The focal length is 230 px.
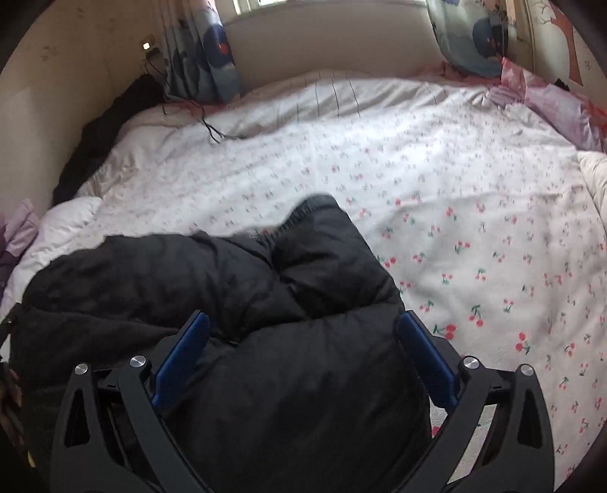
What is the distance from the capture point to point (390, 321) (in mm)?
127

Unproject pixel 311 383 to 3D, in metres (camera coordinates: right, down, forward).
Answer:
(0.004, 0.068, 0.103)

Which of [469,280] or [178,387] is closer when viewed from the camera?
[178,387]

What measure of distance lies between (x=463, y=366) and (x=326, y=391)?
0.07 meters

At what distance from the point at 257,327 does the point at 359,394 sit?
3.17 inches

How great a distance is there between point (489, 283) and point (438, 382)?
0.16 m

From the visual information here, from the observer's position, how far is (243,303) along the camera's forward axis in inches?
6.05

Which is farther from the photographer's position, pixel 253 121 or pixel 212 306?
pixel 253 121

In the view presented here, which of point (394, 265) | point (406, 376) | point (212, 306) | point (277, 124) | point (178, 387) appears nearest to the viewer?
point (178, 387)

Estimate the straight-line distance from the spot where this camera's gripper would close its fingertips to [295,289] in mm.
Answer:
29

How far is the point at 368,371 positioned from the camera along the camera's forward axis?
0.343 feet

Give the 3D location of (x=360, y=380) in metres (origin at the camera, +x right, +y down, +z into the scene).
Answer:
(0.029, 0.067, 0.102)

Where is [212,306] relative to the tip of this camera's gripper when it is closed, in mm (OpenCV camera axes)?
(-66, 6, 25)

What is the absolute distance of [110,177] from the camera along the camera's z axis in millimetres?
545

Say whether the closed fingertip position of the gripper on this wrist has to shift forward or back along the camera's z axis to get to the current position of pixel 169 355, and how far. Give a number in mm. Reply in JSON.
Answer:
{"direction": "back", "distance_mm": 59}

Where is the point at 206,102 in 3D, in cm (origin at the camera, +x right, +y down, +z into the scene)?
(-37.2, -55.5, 71.4)

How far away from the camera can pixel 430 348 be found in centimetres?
7.8

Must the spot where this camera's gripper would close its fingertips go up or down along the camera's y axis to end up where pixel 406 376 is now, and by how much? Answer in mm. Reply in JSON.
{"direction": "down", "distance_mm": 31}

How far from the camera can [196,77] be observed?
647 mm

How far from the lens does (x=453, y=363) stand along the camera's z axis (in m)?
0.07

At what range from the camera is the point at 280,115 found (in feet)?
1.80

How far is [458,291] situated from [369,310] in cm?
10.3

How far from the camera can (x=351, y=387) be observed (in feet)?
0.33

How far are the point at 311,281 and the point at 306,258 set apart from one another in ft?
0.07

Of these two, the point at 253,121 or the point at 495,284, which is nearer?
the point at 495,284

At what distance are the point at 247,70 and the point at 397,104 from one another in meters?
0.63

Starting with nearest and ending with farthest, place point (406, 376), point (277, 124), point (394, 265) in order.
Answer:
1. point (406, 376)
2. point (394, 265)
3. point (277, 124)
